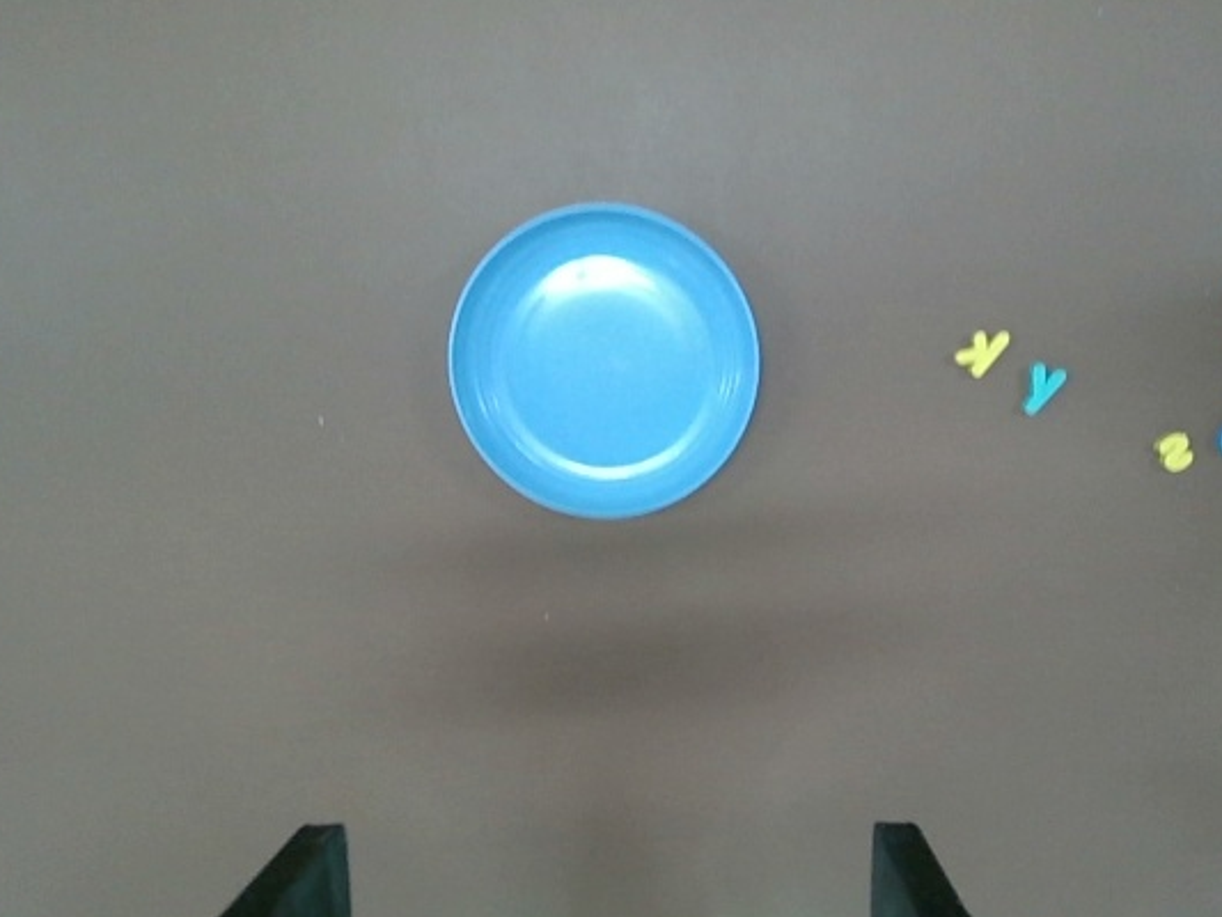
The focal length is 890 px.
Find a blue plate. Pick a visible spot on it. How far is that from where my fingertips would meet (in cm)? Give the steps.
Where the fingertips would meet: pixel (614, 843), depth ≈ 16.4 cm
Blue plate: pixel (604, 358), depth ≈ 58.0 cm
Forward = object depth - fingertip depth = 58.0 - 16.4 = 41.6 cm
Right of the fingertips ≈ -3.2 cm
Down from the fingertips ≈ -15.9 cm
Total distance = √(forward² + right² + down²) = √(41.6² + (-3.2)² + (-15.9)²) = 44.6 cm
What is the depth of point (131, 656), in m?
0.631
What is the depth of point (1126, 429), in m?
0.602
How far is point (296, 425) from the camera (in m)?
0.595
